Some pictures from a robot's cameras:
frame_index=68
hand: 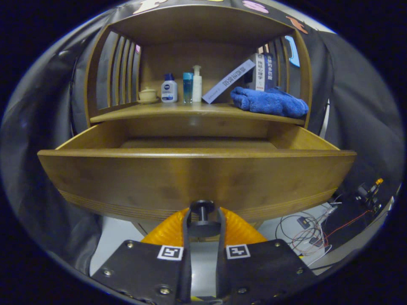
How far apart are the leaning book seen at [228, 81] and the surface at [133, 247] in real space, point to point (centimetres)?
49.2
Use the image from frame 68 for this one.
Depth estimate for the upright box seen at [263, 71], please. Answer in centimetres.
36.8
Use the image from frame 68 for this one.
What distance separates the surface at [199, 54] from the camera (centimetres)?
47.0
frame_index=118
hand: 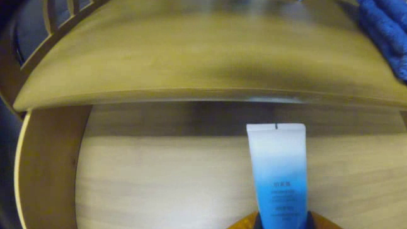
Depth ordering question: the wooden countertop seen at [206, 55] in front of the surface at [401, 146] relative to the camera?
Yes.
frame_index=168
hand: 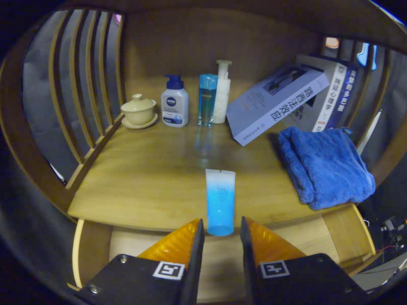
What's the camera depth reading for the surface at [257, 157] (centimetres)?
31.2
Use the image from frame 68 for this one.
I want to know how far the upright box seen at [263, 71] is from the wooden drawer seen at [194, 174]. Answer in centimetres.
47.7
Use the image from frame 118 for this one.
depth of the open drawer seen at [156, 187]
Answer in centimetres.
19.8
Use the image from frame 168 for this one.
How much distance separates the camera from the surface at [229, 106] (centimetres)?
44.0
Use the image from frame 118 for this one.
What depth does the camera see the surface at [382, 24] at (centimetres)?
12.8
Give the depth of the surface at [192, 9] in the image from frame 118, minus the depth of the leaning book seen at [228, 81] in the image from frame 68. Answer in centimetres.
-19.3
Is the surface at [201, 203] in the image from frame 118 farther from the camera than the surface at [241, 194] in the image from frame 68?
Yes.
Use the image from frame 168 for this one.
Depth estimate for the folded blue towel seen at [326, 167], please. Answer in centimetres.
20.7
